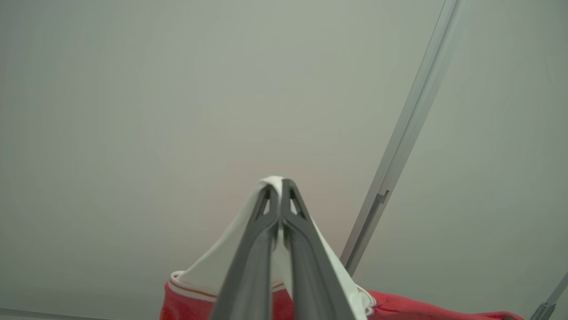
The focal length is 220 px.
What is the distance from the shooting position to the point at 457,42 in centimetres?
44.2

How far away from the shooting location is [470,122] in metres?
0.500

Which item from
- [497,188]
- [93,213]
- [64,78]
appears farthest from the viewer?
[497,188]

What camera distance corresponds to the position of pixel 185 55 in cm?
34.8

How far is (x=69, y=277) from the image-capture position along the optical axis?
0.391 meters

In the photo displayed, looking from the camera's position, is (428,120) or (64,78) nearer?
(64,78)

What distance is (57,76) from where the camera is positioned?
0.316 metres

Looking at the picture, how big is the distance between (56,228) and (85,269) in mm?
95

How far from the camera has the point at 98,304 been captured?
42.2 cm

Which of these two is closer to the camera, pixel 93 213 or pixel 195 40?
pixel 195 40

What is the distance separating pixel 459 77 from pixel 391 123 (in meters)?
0.185

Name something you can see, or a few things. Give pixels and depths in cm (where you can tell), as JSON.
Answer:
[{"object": "garment", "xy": [208, 267]}, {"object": "similar slanted post", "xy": [401, 147], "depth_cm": 48.4}]

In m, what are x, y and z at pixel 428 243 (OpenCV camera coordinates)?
(0.391, 0.227, 0.571)

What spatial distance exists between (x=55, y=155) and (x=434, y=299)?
991 mm

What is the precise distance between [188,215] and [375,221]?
425mm

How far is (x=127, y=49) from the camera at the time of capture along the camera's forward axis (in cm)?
32.8

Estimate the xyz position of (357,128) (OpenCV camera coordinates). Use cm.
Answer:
(14.9, -6.4, 44.5)

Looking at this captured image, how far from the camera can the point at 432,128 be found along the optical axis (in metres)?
0.487
